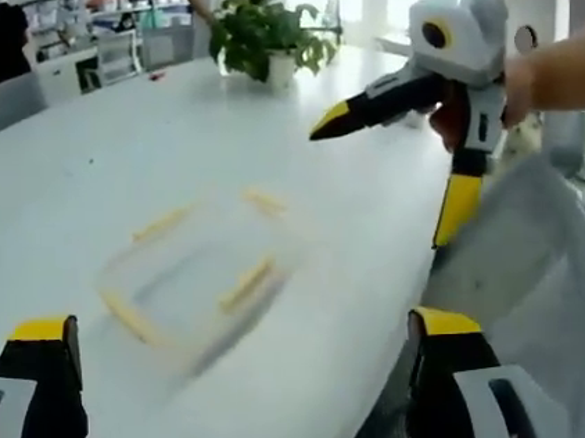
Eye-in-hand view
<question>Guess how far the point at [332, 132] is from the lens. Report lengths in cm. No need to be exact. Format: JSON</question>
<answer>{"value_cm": 26}</answer>
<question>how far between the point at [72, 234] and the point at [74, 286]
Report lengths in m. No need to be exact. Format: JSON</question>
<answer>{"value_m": 0.09}</answer>
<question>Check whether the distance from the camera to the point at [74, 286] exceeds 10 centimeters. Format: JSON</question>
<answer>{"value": true}</answer>
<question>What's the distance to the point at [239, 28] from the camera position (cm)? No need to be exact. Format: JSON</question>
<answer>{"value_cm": 65}</answer>
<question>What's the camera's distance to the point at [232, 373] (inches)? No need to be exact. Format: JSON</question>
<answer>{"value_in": 9}</answer>
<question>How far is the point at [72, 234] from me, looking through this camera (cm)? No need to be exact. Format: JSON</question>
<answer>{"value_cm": 32}</answer>
